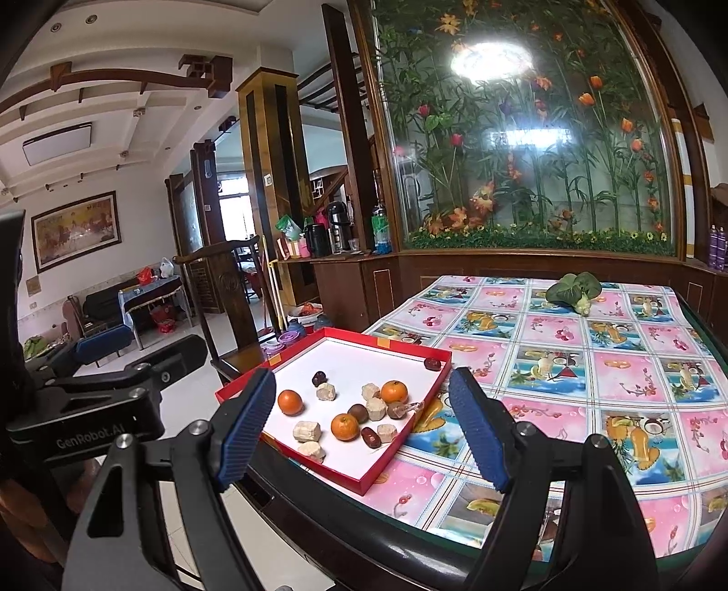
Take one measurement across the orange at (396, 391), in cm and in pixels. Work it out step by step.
True size ≈ 3.6 cm
Edge pixels: (379, 393), (407, 390)
Apparent size = √((407 − 379)² + (393 − 390)²) = 28 px
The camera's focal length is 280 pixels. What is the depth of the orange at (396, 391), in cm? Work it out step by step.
Depth = focal length × true size / apparent size = 280 × 3.6 / 28 = 36.0 cm
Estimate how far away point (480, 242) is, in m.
1.450
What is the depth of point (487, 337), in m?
0.492
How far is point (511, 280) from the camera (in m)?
0.728
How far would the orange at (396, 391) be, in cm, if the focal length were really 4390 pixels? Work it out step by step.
Depth = focal length × true size / apparent size = 4390 × 3.6 / 28 = 564.4 cm
